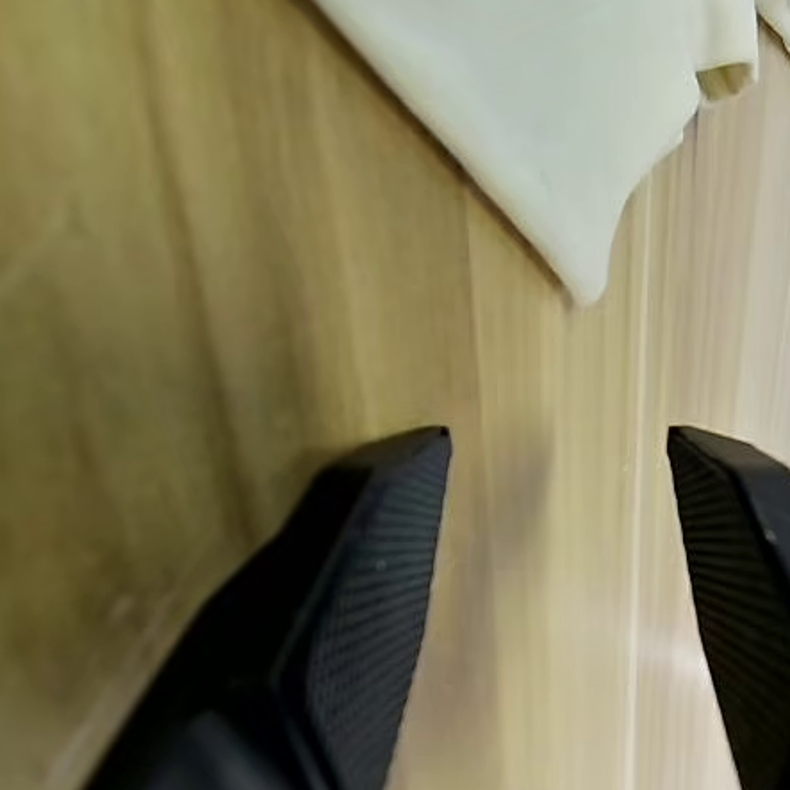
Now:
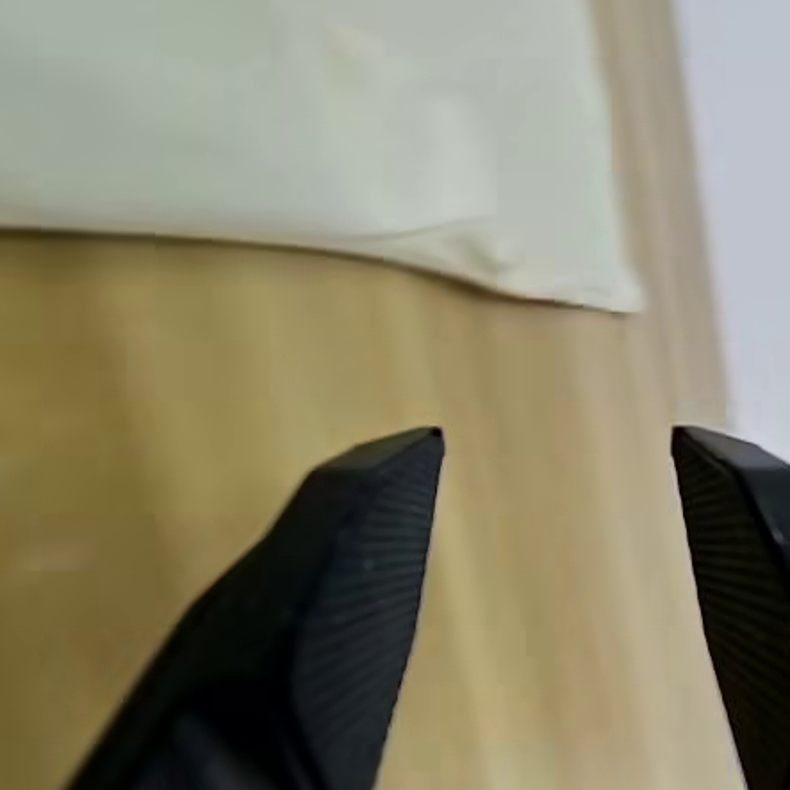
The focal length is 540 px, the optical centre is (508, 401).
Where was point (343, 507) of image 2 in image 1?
on the gripper
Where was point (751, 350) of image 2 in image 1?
out of view
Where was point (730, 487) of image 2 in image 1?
on the gripper
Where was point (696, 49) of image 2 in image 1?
out of view
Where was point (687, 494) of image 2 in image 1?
on the gripper
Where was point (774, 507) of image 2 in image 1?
on the gripper
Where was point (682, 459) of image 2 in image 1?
on the gripper
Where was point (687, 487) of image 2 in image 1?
on the gripper
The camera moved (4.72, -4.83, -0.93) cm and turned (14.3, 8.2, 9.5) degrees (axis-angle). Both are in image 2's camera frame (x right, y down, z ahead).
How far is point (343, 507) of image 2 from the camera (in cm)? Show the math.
In image 1: it moves with the camera, so can't triangulate
Estimated depth ≈ 7.0 cm
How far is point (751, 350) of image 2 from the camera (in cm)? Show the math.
In image 1: out of view, so can't triangulate
Estimated depth ≈ 61.5 cm
